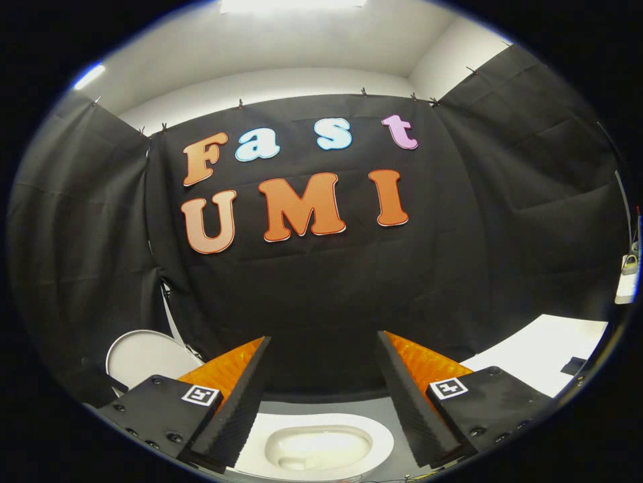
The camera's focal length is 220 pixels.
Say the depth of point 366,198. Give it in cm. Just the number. 106.9
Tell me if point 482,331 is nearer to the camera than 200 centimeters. Yes
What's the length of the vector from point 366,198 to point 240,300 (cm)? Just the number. 88.7
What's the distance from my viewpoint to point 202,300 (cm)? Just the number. 108.2
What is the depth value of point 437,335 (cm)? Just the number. 104.2
